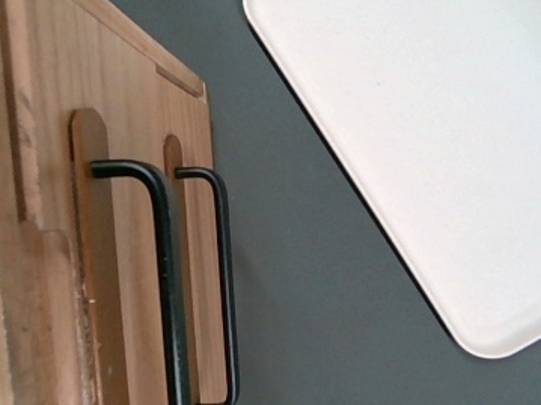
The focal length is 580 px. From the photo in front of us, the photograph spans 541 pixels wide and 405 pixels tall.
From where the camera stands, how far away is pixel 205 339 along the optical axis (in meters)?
0.43

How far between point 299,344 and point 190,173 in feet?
0.66

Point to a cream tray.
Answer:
(505, 95)

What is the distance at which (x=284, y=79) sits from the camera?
49.5 cm

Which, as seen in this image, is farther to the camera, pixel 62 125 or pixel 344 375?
pixel 344 375

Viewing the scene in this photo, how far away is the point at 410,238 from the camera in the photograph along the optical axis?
484 mm

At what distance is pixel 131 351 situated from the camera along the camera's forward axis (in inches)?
10.61

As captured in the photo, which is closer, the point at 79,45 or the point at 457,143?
the point at 79,45

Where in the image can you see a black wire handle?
(169,351)

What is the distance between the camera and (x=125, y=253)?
26.2 centimetres

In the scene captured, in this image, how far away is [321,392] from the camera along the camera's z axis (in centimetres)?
49.8

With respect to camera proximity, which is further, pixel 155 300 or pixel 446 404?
pixel 446 404

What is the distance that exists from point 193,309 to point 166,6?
26.2 centimetres

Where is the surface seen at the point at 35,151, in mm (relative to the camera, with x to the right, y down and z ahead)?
(-80, -17, 197)

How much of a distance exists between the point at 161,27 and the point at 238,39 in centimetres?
6.7

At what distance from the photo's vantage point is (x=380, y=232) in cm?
48.8

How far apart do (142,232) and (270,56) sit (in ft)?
0.84

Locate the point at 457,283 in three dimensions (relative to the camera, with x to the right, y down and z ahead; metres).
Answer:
(0.155, 0.068, 0.481)

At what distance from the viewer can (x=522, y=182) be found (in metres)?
0.47
